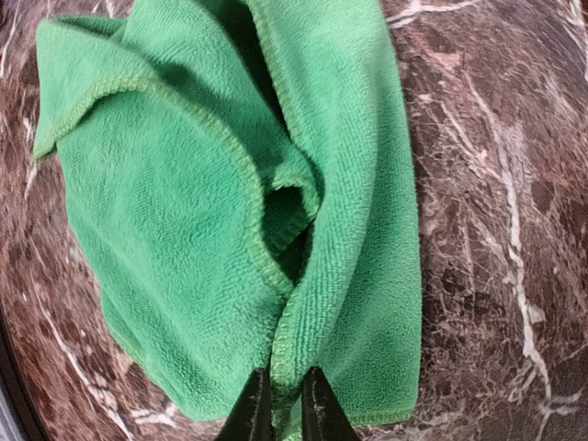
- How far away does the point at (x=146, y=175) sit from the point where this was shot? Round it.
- 10 cm
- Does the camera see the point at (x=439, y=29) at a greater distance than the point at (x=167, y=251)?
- yes
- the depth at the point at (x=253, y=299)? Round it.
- 9 cm
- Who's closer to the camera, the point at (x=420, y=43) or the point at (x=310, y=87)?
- the point at (x=310, y=87)
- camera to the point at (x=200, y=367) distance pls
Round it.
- 11 cm
